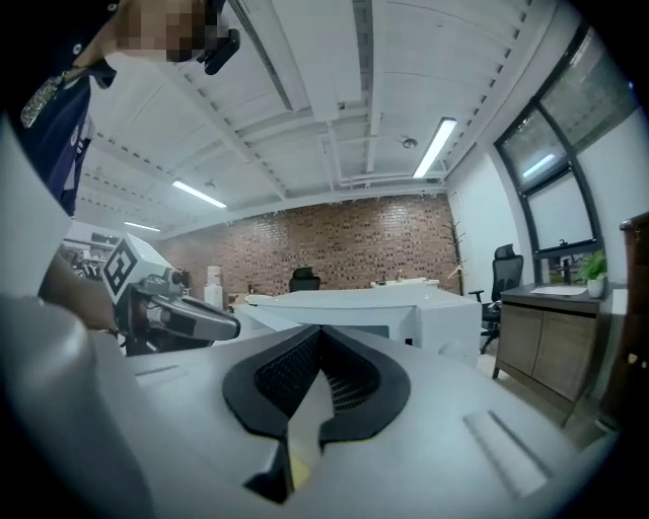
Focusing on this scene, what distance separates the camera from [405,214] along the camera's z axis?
2649 mm

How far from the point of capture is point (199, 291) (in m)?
3.574

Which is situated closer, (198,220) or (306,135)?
(306,135)

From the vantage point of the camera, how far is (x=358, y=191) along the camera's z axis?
2796 mm

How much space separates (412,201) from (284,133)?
2516 mm

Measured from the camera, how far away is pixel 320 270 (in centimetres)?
286.5

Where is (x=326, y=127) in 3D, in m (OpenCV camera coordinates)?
(0.025, -1.708, 1.688)

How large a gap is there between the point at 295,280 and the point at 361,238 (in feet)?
4.718

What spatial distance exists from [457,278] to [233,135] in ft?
14.000

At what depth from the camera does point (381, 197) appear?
2.791m

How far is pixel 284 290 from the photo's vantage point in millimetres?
3001

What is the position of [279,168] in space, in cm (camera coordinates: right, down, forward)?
(-79.7, -154.3, 245.8)

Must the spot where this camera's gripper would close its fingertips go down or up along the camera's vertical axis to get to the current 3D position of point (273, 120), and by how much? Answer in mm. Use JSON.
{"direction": "up", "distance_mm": 1763}

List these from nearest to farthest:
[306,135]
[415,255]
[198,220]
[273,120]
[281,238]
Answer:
[273,120]
[306,135]
[415,255]
[281,238]
[198,220]

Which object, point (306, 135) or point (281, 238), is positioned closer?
point (306, 135)

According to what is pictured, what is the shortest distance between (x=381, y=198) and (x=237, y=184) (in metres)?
2.936

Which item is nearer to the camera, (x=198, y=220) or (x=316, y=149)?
(x=316, y=149)

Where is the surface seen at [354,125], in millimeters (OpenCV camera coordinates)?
(398, -1714, 1636)

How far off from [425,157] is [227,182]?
3472mm

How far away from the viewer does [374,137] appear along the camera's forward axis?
1.625m

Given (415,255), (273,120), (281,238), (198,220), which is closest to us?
(273,120)

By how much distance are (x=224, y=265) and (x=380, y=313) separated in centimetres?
413.2

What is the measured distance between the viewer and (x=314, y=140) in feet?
6.287

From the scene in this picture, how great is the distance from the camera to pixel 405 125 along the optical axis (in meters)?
1.549

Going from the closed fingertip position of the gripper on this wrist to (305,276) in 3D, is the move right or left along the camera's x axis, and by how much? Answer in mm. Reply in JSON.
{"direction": "left", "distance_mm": 245}

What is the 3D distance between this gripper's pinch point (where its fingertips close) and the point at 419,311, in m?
0.169

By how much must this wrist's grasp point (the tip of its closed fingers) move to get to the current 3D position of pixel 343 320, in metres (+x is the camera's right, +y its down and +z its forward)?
(0.038, 0.054, 0.132)
